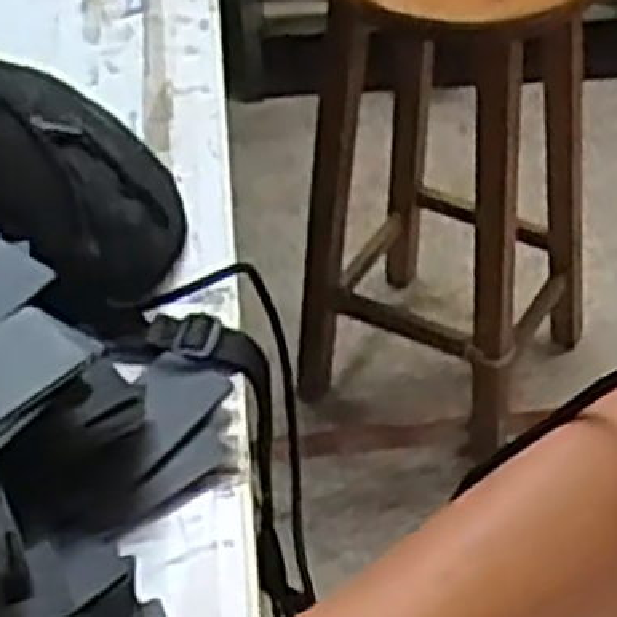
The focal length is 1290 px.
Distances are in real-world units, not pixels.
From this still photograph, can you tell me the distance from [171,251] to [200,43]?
0.814 ft

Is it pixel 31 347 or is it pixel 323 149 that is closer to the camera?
pixel 31 347

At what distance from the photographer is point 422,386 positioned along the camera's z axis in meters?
1.74

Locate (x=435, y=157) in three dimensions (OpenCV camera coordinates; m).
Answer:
(0.210, -0.249, 2.118)

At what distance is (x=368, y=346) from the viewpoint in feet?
5.88

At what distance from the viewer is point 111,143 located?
765 millimetres

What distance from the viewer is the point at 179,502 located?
0.62 meters

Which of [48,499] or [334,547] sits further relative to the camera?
[334,547]

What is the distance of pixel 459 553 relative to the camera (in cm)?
39.7

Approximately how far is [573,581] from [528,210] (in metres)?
1.31

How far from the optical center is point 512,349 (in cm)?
150.6

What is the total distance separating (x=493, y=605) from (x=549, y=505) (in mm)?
41

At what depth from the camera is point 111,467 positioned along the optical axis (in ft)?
2.00

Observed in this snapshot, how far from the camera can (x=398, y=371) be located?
175.9 centimetres

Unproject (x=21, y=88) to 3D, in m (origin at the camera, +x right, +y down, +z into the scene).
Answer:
(-0.165, -0.127, 0.771)

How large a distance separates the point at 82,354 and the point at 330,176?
0.97m

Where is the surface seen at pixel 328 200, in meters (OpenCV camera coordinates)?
(0.025, -0.130, 1.558)

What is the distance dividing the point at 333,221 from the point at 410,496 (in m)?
0.36

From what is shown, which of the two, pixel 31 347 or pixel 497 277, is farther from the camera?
pixel 497 277

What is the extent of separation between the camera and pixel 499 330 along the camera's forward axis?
1484mm

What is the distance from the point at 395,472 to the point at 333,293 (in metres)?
0.25
